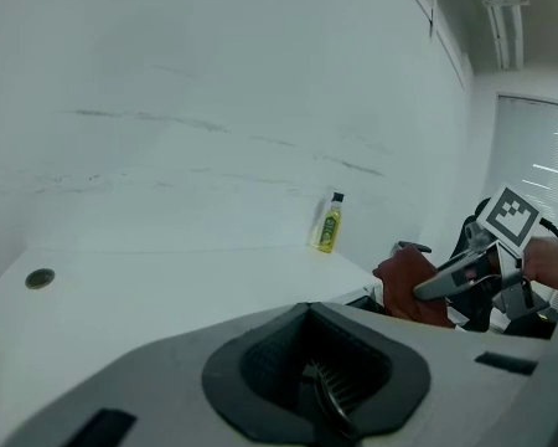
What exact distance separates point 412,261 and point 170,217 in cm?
49.9

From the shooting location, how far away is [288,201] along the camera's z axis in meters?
0.564

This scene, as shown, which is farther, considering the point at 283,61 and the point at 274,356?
the point at 283,61

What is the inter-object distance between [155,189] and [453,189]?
225.3cm

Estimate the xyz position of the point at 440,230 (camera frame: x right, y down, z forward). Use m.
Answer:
(1.639, 0.092, 1.503)

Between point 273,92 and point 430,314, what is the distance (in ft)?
1.865

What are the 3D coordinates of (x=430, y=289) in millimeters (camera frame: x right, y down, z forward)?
(196, 92, 193)

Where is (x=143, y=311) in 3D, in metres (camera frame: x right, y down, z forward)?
(-0.229, 0.146, 0.271)

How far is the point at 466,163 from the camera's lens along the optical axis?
1.437 m

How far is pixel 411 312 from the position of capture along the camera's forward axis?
21.5 cm

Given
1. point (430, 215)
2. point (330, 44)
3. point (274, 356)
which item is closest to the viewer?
point (274, 356)

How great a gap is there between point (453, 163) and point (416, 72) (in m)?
1.062

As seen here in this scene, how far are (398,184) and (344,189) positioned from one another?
16.26 inches

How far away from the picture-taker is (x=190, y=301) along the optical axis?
0.323 meters

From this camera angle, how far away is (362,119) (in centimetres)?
58.2

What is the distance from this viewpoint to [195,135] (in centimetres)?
38.7

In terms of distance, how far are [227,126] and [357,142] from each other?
0.460 m

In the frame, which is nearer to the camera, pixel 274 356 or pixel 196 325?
pixel 274 356

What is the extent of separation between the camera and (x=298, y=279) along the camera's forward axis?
0.454 metres

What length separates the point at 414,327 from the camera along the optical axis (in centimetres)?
5.9

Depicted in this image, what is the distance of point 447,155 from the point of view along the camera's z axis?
3.507ft

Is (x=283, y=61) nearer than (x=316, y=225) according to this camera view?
Yes

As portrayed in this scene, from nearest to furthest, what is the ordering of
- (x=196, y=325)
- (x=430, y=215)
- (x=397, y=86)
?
1. (x=196, y=325)
2. (x=397, y=86)
3. (x=430, y=215)
